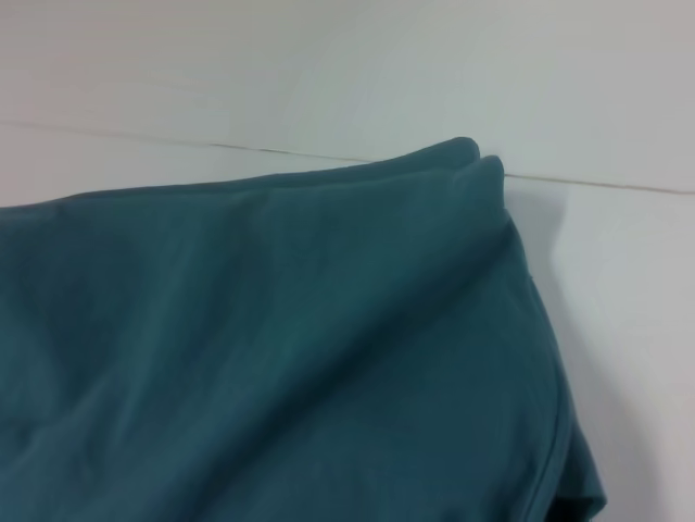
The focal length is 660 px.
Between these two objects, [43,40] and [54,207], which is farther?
[43,40]

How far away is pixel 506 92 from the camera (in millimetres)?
366

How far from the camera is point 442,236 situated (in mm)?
293

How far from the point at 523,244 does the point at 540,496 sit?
11.4 cm

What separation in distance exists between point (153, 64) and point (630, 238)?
326 millimetres

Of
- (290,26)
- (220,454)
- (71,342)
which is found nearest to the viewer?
(220,454)

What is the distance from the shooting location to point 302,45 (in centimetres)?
43.4

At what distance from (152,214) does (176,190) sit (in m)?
0.022

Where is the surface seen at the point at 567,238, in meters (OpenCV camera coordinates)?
(0.095, -0.011, 0.293)

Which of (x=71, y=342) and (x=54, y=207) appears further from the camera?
(x=54, y=207)

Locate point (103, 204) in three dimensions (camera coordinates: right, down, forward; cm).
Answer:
(-13.4, -3.1, 35.4)

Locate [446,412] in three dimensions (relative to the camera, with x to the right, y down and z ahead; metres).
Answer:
(0.035, 0.056, 0.248)

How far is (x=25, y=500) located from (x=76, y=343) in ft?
0.233

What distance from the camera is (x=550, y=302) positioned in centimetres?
27.3

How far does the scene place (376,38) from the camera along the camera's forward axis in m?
0.425

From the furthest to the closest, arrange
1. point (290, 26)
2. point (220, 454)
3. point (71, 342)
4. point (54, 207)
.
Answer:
point (290, 26) > point (54, 207) > point (71, 342) > point (220, 454)

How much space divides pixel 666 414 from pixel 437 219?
0.123 meters

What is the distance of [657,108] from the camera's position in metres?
0.338

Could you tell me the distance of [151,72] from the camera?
0.443 m

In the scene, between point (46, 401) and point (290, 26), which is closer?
point (46, 401)

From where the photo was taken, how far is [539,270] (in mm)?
284

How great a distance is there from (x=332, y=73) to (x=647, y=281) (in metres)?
0.227

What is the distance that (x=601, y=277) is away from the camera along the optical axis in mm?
277
